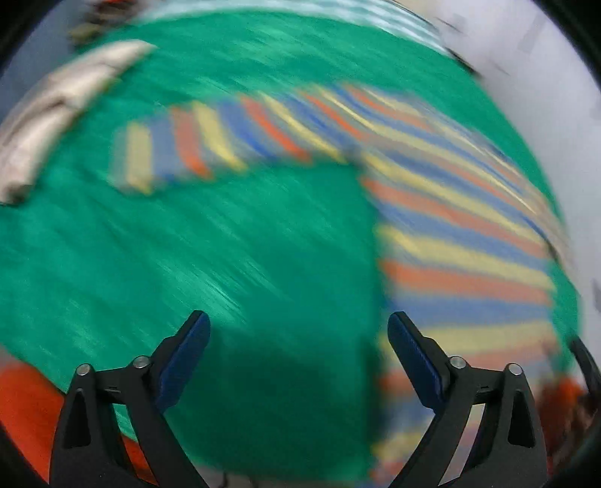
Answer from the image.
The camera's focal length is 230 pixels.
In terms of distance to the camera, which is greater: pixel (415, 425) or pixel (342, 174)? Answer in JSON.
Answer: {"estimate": "pixel (342, 174)"}
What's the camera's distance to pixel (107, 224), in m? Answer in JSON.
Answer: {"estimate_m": 0.142}
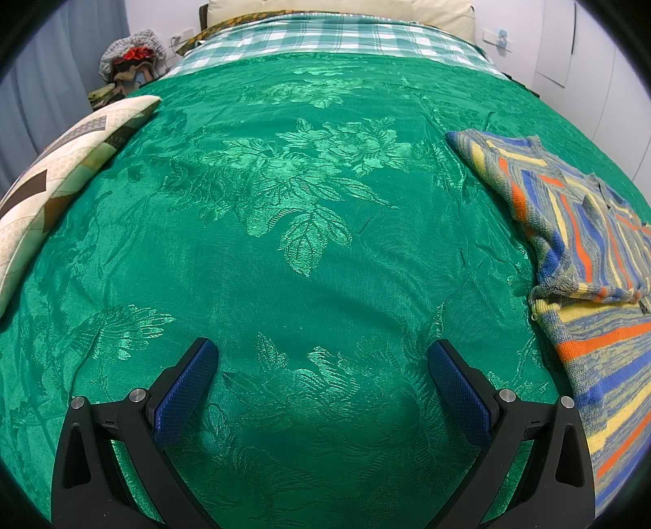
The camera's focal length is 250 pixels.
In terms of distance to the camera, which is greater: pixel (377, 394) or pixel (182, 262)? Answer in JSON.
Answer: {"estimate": "pixel (182, 262)"}
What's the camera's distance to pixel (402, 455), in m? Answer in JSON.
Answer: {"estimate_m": 0.072}
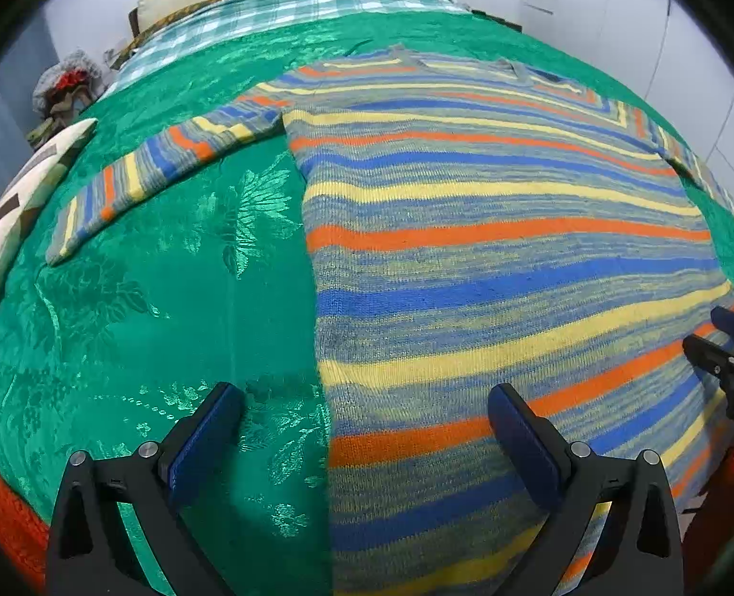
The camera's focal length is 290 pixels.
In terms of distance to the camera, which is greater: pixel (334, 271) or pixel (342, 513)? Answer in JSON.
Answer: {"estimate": "pixel (334, 271)"}
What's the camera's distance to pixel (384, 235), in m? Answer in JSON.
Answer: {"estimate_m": 0.120}
